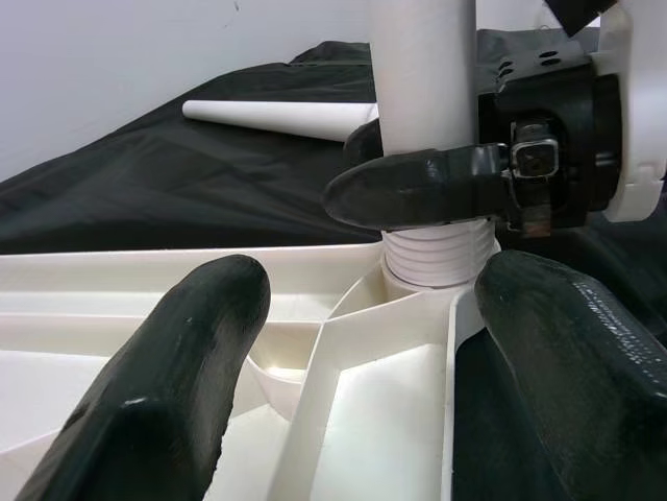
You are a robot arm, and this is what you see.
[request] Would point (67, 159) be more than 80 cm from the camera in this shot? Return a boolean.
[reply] False
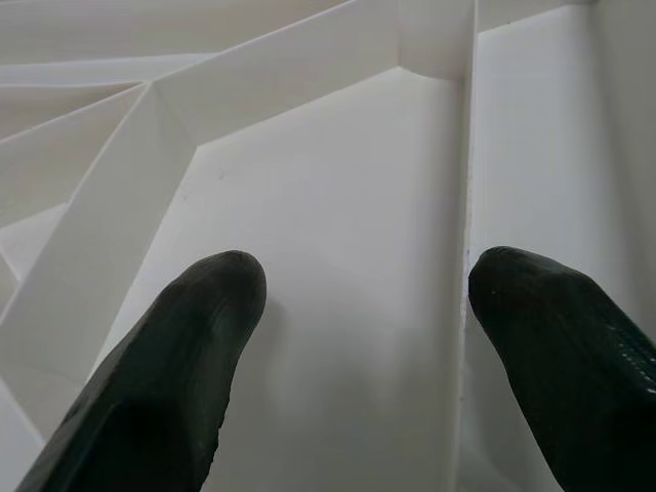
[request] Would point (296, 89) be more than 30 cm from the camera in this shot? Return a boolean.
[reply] False
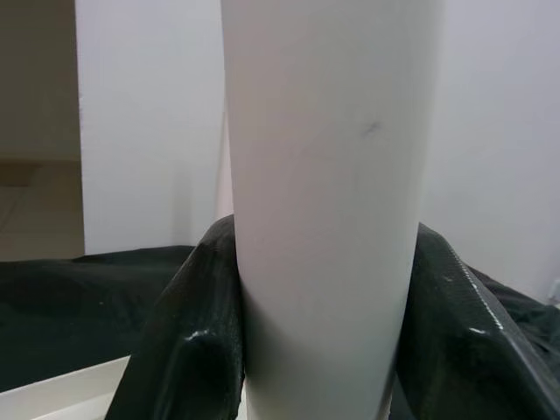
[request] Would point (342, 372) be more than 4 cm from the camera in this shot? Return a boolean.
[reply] True
